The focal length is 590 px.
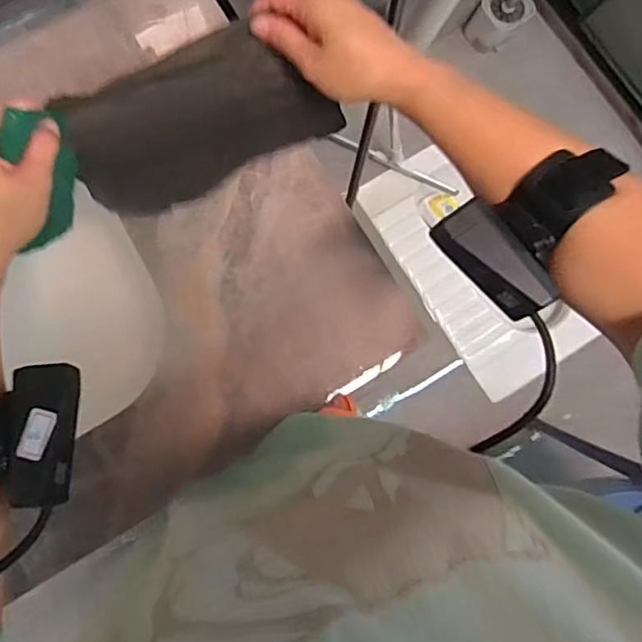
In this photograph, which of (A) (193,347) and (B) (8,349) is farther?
(B) (8,349)

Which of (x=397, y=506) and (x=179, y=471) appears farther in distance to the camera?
(x=179, y=471)

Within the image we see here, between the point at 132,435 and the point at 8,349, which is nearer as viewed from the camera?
the point at 132,435

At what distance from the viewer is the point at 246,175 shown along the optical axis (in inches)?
20.27

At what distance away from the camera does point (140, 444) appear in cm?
49.6

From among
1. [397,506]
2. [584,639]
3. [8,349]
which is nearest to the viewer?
[584,639]

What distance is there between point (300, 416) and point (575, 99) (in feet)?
4.53

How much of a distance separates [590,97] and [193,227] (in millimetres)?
1330

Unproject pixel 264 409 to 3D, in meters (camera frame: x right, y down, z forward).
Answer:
(-0.053, 0.068, 0.509)

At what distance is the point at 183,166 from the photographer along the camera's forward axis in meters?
0.46

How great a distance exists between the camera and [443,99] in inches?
13.79

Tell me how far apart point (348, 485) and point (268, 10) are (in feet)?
1.01

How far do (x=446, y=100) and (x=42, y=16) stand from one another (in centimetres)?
41.4

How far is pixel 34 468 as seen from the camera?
0.976ft

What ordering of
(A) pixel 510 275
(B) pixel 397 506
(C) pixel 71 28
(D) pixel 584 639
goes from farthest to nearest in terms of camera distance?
(C) pixel 71 28
(A) pixel 510 275
(B) pixel 397 506
(D) pixel 584 639

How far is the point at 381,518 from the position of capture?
29.4cm

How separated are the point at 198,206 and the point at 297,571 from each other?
322 mm

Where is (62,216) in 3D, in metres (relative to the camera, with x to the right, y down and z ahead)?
(-0.193, -0.078, 0.404)

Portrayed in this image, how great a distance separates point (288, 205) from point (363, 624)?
351 millimetres

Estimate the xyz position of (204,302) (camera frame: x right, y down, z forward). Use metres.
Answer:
(-0.104, -0.020, 0.502)

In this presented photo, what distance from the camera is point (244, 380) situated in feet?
1.66

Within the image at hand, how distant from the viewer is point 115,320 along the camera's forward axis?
0.57 metres

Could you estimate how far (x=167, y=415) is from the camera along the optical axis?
50.0 cm
